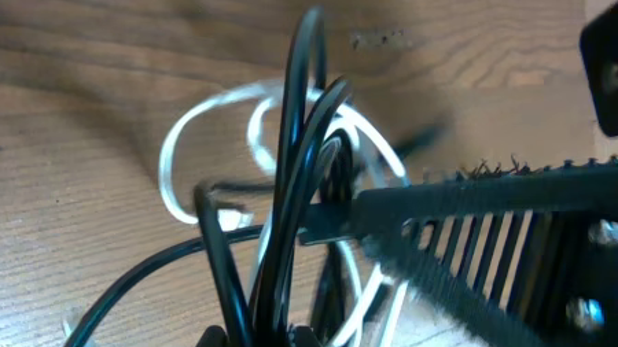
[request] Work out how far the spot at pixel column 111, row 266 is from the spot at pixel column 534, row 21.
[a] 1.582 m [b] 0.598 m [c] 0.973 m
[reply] b
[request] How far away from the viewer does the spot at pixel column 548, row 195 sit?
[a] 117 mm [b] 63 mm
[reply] a
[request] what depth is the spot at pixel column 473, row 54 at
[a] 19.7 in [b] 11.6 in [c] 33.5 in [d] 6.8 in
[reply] a
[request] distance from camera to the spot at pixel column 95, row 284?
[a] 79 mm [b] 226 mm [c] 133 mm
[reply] b
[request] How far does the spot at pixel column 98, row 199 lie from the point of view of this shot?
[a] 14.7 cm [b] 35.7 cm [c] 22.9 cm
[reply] c
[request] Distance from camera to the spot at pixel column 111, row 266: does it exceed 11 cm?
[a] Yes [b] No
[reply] a
